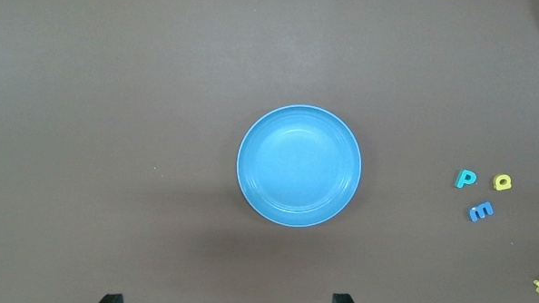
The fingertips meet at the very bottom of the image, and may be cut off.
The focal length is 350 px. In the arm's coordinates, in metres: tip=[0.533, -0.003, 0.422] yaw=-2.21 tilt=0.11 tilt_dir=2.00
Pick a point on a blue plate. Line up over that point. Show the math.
Blue plate: pixel (299, 158)
Where the gripper would land: (259, 158)
Gap right in the picture ~ 0.066 m
Gap up in the picture ~ 0.000 m
Picture right, in the arm's axes = (cos(yaw), sin(yaw)) = (cos(-2.21), sin(-2.21)) = (-0.597, -0.803)
Picture up, in the arm's axes = (-sin(yaw), cos(yaw)) = (0.803, -0.597)
Move = gap right * picture right + gap up * picture up = 0.066 * (-0.597, -0.803) + 0.000 * (0.803, -0.597) = (-0.039, -0.053) m
Target = tip + move = (0.533, -0.003) + (-0.039, -0.053) = (0.494, -0.056) m
Length of the move = sqrt((-0.039)**2 + (-0.053)**2) = 0.066 m
Lined up to begin with (within 0.02 m)? 0.066 >= 0.02, so no
